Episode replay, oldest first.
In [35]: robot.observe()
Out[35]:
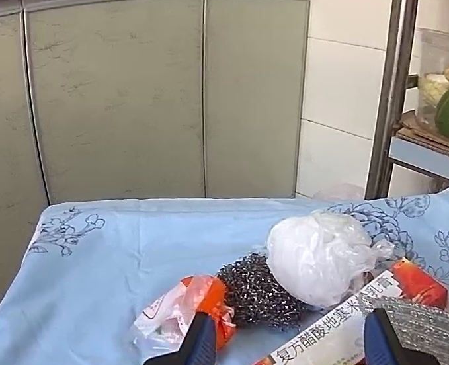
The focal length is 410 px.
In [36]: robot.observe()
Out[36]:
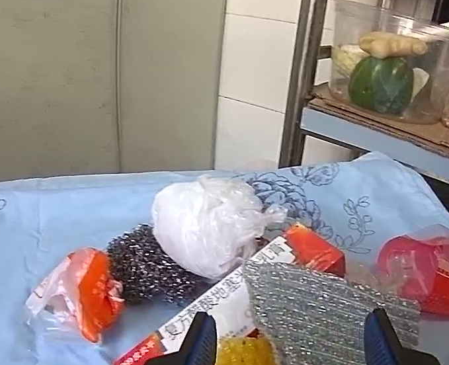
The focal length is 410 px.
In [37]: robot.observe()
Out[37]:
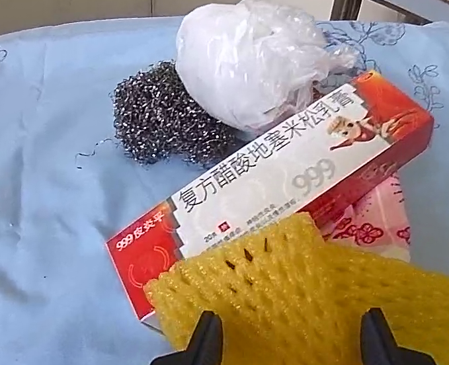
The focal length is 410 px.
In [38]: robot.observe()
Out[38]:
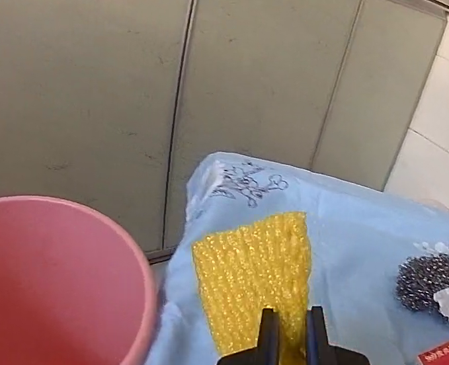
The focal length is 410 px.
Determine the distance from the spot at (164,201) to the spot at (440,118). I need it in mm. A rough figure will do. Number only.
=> 817
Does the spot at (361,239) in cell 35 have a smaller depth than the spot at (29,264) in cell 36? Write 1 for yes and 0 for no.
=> 1
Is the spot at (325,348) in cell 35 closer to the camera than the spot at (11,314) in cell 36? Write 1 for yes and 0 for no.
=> 1
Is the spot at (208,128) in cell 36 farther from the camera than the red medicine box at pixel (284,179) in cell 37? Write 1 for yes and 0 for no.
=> 1
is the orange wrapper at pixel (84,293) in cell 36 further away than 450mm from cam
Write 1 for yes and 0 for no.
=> 0
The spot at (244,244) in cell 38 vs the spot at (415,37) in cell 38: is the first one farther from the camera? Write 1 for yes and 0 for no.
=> 0
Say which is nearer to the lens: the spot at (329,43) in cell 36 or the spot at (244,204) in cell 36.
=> spot at (244,204) in cell 36
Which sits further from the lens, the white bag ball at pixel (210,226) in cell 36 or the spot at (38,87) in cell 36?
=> spot at (38,87) in cell 36
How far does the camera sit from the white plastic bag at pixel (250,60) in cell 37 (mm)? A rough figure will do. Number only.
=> 153
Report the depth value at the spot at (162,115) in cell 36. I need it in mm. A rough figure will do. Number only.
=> 1049
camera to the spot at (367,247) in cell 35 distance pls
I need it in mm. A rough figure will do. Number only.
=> 233
